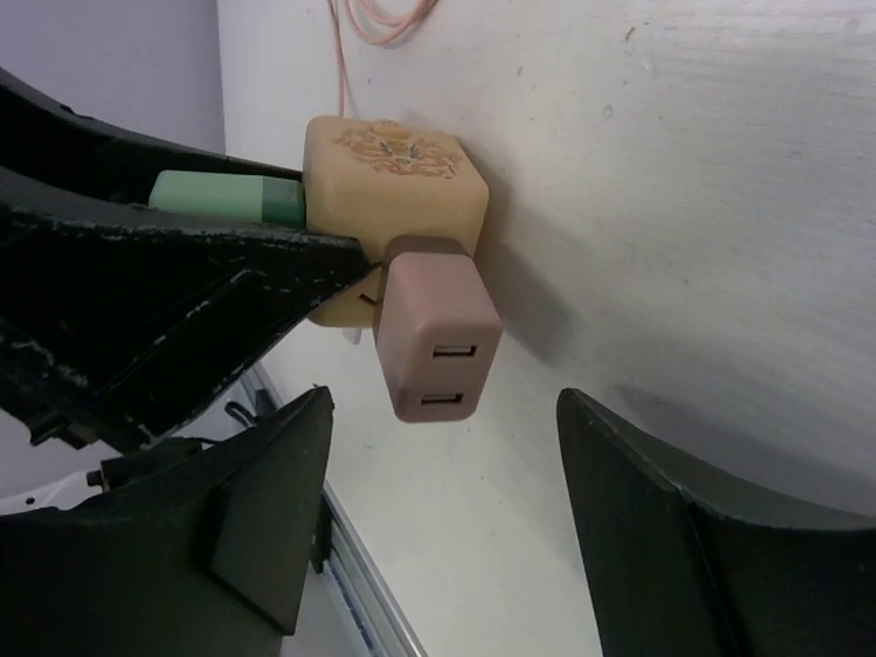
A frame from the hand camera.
How much reach is still needed along the approach axis to get level with the pink plug at pixel <437, 336>?
0.007 m
